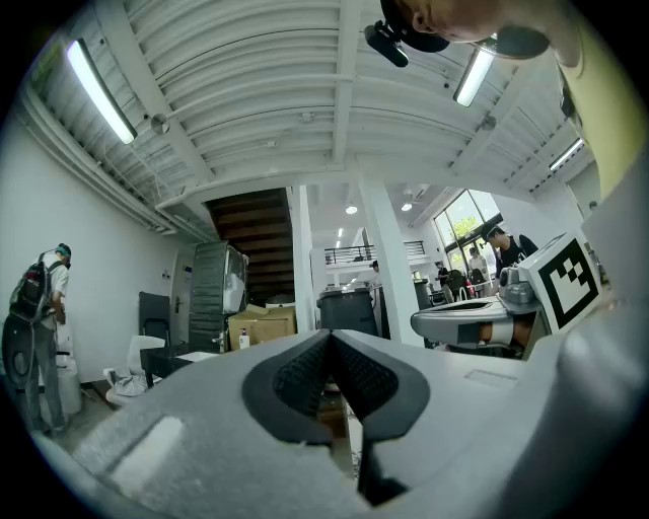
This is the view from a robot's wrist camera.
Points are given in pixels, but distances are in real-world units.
I'd like to know the distance between the point at x=209, y=346 and the point at x=262, y=138. Answer: 7.6 ft
From where the camera stands, is the point at x=372, y=189 or the point at x=196, y=212 closer? Answer: the point at x=372, y=189
Which is further off, the point at x=262, y=138 or the point at x=251, y=268? Answer: the point at x=251, y=268
So how far is the point at x=372, y=189 from the point at x=251, y=268? Answer: 8.2 ft
